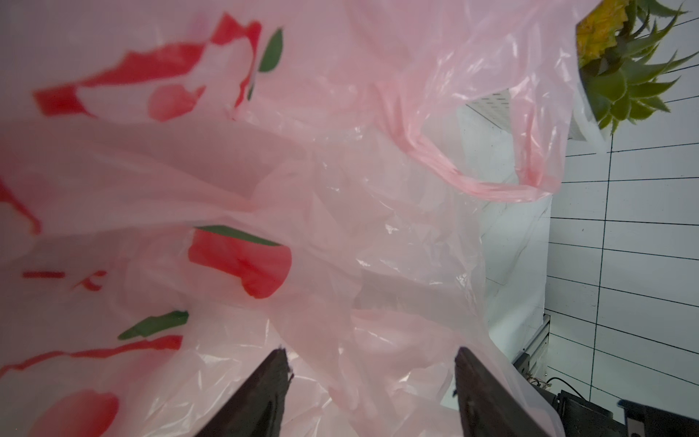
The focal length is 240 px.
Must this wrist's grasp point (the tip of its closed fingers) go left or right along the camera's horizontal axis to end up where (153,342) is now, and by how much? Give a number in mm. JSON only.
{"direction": "left", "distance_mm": 89}

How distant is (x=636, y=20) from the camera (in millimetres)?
232

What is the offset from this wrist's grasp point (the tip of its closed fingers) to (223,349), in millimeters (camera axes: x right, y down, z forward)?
(-69, 10, 27)

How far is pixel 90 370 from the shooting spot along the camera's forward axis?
9.2 centimetres

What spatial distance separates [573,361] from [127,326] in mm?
812

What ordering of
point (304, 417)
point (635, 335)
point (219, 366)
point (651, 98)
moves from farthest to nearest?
1. point (635, 335)
2. point (651, 98)
3. point (304, 417)
4. point (219, 366)

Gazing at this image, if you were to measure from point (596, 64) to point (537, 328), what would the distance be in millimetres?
504

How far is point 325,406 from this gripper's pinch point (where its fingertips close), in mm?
107

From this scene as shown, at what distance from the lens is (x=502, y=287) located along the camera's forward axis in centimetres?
38.9

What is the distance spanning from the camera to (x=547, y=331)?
0.598 meters

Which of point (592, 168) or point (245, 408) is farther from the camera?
point (592, 168)

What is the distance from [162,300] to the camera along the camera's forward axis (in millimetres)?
105

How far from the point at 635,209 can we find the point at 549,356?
1.211 feet

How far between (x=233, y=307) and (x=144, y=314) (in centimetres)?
3.6

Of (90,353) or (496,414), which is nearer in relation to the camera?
(496,414)

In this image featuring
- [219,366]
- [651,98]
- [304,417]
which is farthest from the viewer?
[651,98]

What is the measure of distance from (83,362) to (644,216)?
2.591ft

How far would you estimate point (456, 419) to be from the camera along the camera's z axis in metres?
0.296

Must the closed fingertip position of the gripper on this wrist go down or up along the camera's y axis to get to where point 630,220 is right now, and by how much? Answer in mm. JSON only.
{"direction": "up", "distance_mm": 50}

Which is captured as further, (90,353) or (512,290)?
(512,290)

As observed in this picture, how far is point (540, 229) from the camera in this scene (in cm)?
50.8

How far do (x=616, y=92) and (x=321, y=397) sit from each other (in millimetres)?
363

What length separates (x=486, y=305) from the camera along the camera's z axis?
13.67 inches

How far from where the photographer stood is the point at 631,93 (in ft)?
0.789

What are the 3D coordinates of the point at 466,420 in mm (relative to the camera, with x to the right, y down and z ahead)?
(35, 63, 81)

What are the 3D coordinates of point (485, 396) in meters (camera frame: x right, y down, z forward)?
(0.035, 0.047, 0.069)

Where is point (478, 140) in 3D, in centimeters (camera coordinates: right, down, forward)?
(13.8, -8.8, 29.0)
